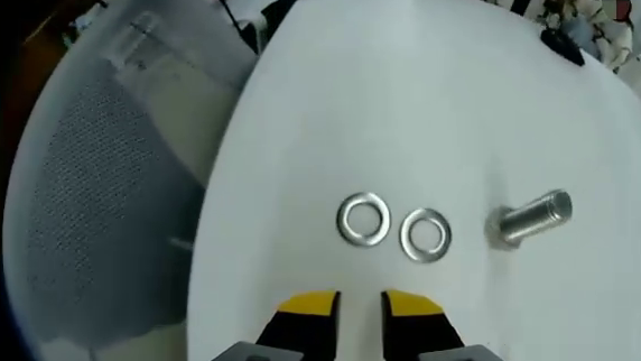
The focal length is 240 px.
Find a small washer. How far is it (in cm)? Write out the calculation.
Location: (362, 198)
Endpoints: (336, 219), (390, 219)
Span in the image = 390 − 336 = 54 px
Physical span ≈ 3.5 cm
Depth = focal length × physical span / span in the image = 240 × 3.5 / 54 = 15.6 cm
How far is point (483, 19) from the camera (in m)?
0.25
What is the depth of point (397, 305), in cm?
8.9
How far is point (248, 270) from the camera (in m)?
0.14
